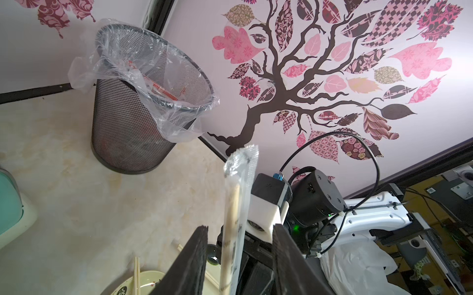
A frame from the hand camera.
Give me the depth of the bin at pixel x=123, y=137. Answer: 35.9 cm
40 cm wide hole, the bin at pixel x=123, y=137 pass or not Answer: yes
